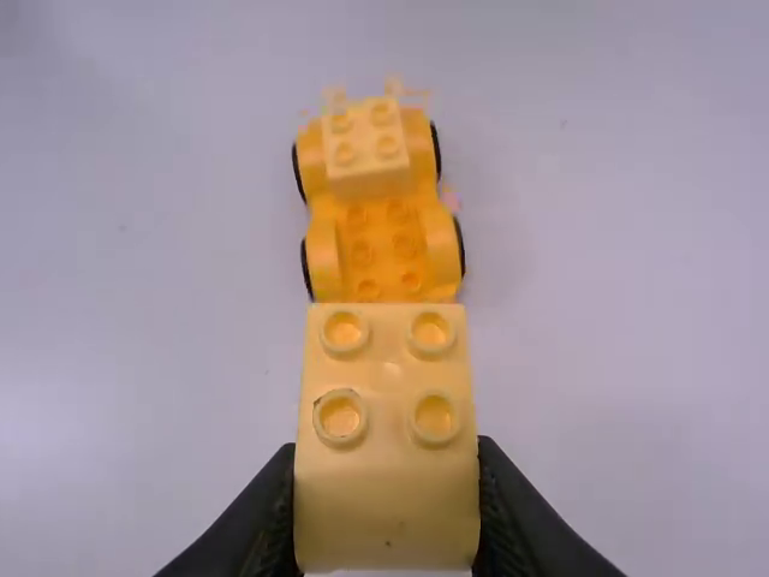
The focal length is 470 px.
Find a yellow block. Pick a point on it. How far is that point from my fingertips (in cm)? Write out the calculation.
Where the fingertips would meet: at (389, 466), depth ≈ 9.5 cm
Yellow block: at (386, 468), depth ≈ 7.9 cm
Forward = object depth − fingertip depth = 7.9 − 9.5 = -1.6 cm
Right of the fingertips ≈ -0.1 cm
Down from the fingertips ≈ -0.6 cm
Distance = √(forward² + right² + down²) = √((-1.6)² + (-0.1)² + (-0.6)²) = 1.7 cm
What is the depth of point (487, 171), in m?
0.217
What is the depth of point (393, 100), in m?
0.186
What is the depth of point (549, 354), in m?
0.183
